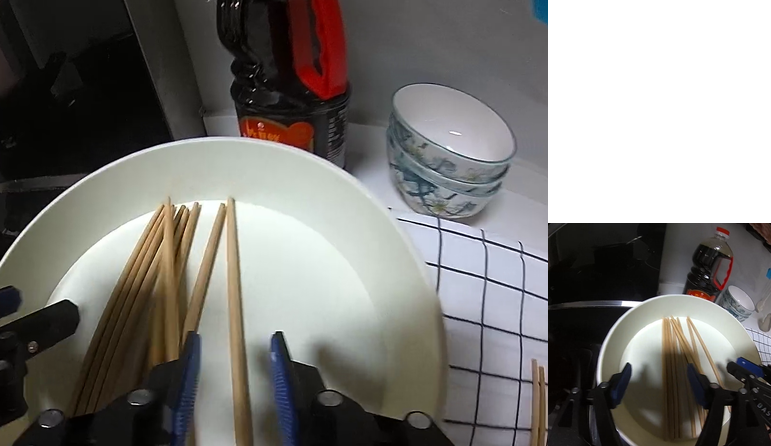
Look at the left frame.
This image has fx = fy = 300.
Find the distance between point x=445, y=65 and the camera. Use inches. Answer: 9.1
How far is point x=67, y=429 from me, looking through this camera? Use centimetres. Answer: 4.8
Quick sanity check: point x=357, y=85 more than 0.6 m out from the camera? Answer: No.
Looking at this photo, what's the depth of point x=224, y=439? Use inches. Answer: 5.0
